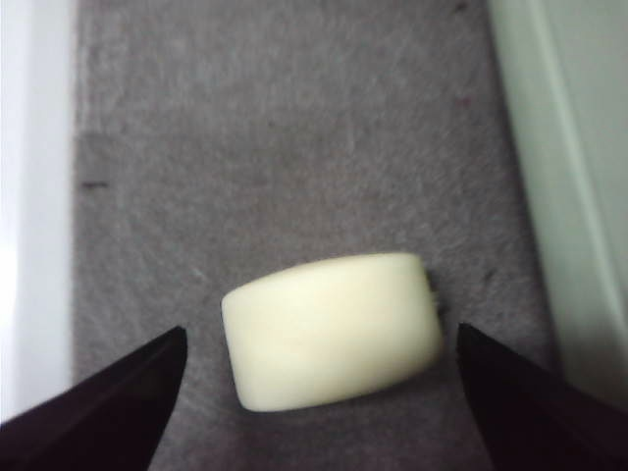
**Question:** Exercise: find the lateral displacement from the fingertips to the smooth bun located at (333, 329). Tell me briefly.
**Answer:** 0.2 centimetres right or so.

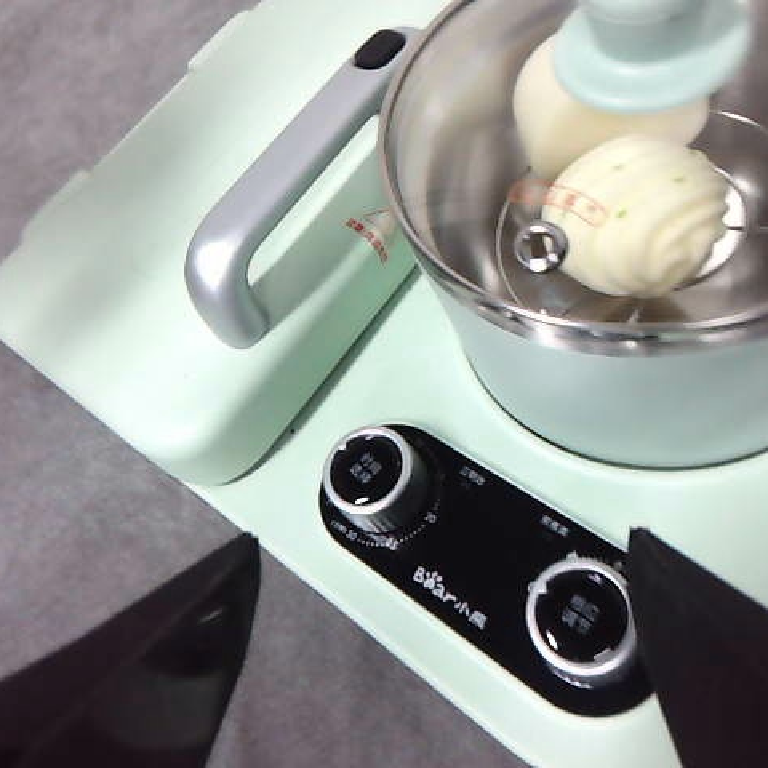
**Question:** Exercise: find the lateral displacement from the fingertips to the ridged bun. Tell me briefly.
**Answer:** 5.8 centimetres right or so.

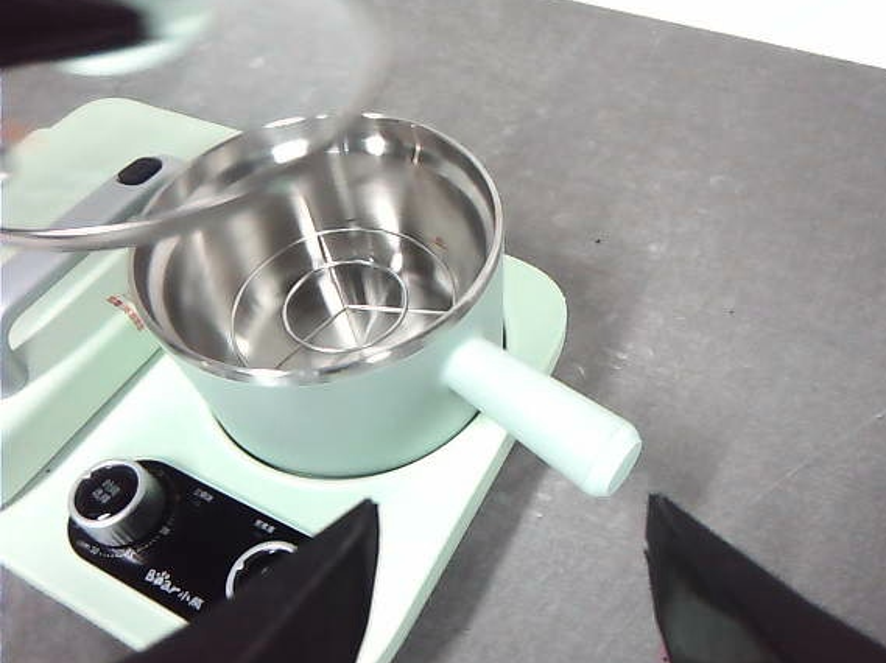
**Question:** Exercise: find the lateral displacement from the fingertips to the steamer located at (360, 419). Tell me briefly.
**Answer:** 6.2 centimetres left or so.

